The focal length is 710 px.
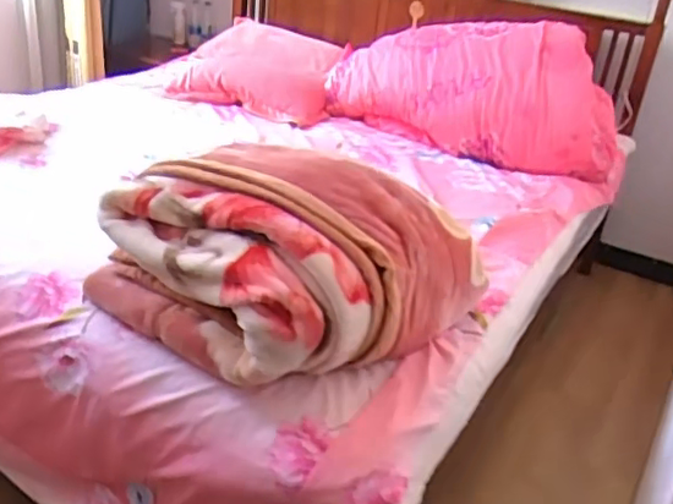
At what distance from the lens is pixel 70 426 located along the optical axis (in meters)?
1.282

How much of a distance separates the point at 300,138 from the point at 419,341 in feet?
4.385

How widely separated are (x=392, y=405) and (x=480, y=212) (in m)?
0.856

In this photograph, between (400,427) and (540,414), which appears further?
(540,414)

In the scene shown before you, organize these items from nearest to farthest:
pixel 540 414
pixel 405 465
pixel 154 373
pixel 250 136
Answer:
pixel 405 465 → pixel 154 373 → pixel 540 414 → pixel 250 136

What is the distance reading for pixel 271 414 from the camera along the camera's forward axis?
1165 millimetres

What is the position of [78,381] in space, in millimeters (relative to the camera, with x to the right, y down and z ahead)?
(-457, 229, 1256)

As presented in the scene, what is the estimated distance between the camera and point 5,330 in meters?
1.338

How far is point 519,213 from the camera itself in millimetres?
1909

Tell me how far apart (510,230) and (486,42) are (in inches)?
34.74

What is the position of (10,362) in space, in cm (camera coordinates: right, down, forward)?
(-61.2, 20.8, 132.9)

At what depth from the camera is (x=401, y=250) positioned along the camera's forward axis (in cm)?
123.6

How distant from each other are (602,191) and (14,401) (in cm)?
179.0

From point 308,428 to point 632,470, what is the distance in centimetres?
125.6

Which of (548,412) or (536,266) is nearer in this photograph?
(536,266)

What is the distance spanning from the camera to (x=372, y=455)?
1047 millimetres

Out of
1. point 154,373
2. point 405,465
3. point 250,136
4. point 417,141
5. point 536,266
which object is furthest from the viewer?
point 250,136

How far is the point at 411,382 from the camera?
48.49 inches

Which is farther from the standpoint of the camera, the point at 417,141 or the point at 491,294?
the point at 417,141

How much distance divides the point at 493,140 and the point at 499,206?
38.9cm

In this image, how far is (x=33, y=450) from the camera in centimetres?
135.8

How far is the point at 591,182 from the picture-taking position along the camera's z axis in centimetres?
226.0

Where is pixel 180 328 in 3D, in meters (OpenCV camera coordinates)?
(-0.268, 0.131, 1.216)
